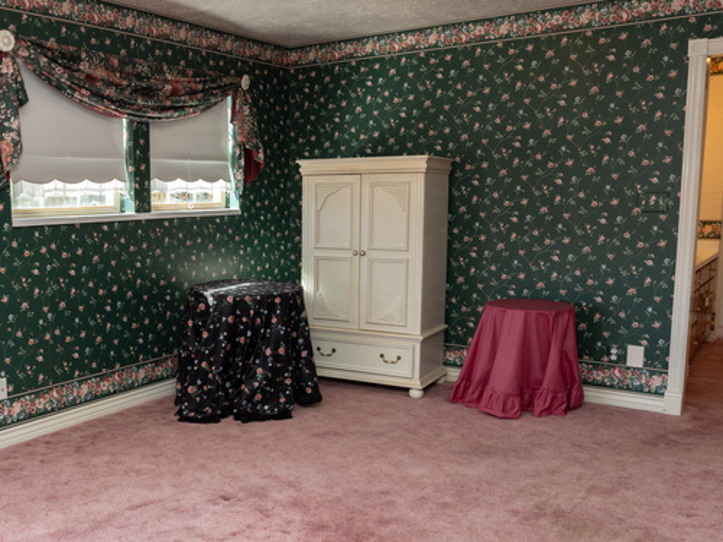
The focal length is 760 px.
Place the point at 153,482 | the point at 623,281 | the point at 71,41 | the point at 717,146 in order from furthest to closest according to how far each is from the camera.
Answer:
the point at 717,146
the point at 623,281
the point at 71,41
the point at 153,482

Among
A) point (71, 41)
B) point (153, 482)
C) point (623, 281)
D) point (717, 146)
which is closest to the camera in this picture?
point (153, 482)

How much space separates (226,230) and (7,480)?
2517mm

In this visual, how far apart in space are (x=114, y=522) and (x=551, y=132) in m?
3.66

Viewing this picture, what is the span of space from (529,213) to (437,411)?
4.85 ft

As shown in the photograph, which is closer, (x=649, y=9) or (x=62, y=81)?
(x=62, y=81)

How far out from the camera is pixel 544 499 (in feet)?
11.4

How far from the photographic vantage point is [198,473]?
357cm

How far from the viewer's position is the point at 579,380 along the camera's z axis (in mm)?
4948

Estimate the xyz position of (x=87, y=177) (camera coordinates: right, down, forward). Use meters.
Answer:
(-1.62, -0.56, 4.31)

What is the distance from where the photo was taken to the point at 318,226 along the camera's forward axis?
17.7ft

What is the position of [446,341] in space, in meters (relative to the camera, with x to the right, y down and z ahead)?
(0.57, 0.51, 5.62)

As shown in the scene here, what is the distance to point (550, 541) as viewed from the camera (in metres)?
3.06

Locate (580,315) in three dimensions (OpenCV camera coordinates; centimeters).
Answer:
(136, 30, 521)

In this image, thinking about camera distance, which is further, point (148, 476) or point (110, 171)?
point (110, 171)

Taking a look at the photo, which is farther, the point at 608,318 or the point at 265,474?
the point at 608,318

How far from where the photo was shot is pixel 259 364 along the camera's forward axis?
455 centimetres

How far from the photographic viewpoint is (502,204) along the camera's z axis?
5391 millimetres

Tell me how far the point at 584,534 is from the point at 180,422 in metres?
2.27

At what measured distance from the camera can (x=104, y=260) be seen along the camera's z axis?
14.3 ft

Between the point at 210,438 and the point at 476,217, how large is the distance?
2465mm

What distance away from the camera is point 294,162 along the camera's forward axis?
602 centimetres

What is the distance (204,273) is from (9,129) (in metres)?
1.80
